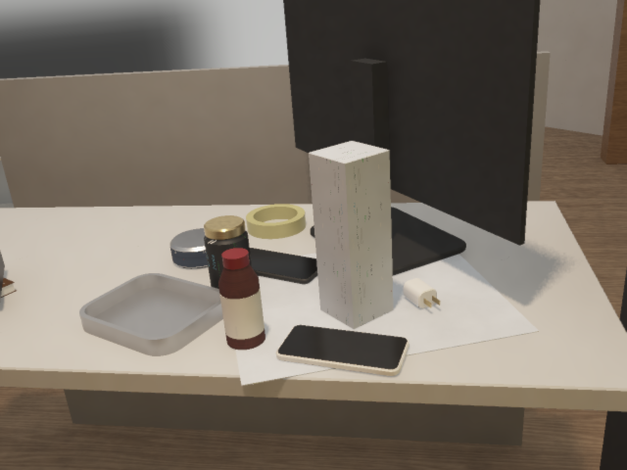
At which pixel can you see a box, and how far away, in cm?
[353,231], 72.5 cm

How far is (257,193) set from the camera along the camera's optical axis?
4.650ft

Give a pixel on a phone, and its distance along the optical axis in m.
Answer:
[344, 350], 0.717 m

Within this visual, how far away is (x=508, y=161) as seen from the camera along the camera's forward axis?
71.8cm

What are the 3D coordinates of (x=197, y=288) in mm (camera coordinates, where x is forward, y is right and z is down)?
(862, -157, 72)

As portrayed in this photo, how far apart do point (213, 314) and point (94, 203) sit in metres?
0.810

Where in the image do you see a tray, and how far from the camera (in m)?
[153, 313], 0.839 m

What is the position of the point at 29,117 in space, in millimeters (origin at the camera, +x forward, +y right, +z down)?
(1428, -636, -265)

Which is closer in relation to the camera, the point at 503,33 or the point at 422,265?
the point at 503,33

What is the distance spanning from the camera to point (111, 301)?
0.863 metres

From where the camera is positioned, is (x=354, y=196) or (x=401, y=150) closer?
(x=354, y=196)

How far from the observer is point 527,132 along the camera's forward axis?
0.685 m

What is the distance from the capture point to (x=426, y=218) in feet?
3.553

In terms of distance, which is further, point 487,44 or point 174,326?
point 174,326

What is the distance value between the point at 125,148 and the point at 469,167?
2.932ft

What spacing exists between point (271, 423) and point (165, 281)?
893 millimetres

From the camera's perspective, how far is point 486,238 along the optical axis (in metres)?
0.992

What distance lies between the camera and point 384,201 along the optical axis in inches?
29.22

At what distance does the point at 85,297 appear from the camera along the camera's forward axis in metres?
0.904

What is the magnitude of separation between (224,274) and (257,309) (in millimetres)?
57
